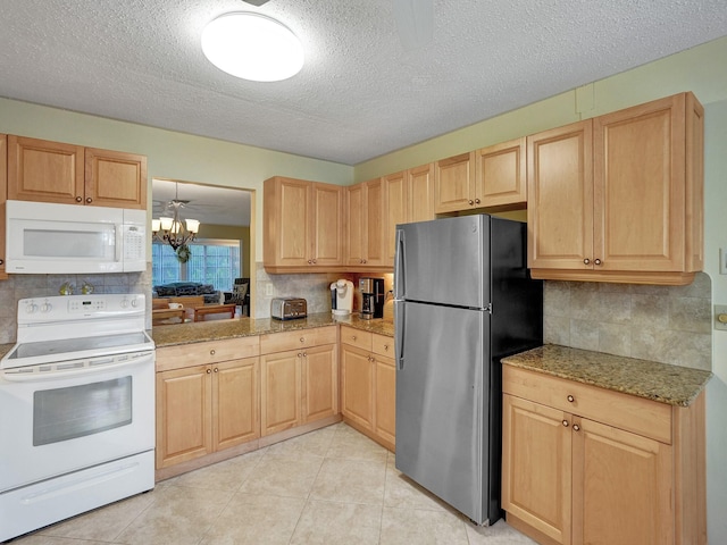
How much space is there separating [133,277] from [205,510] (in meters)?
1.67

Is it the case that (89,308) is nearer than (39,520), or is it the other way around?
(39,520)

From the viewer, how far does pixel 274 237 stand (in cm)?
324

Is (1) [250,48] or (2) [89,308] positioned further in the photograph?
(2) [89,308]

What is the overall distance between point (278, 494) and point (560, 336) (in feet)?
6.52

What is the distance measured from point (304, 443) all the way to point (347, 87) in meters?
2.58

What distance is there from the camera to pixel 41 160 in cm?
221

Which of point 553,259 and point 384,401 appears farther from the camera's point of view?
point 384,401

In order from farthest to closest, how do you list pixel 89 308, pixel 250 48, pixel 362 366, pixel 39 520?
pixel 362 366
pixel 89 308
pixel 39 520
pixel 250 48

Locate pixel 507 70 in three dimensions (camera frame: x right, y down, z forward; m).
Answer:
(0.78, -1.10, 2.02)

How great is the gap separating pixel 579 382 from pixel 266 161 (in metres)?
3.00

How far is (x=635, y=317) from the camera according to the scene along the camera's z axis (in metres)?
1.99

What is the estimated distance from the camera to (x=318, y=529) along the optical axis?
198 cm

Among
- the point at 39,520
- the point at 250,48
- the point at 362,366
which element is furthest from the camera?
the point at 362,366

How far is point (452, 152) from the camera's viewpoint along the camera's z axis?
2.97 meters

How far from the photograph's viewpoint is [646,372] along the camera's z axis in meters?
1.74

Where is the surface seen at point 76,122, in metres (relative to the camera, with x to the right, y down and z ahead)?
(-1.98, -1.04, 2.55)

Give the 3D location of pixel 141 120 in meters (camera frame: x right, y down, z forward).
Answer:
(-1.62, -1.11, 2.71)

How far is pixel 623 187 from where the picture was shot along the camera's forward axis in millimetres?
1769

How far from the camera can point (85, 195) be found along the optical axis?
2.34 m

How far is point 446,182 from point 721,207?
143 centimetres

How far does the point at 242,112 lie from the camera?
2.58 m

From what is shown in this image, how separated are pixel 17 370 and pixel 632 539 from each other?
9.67 ft
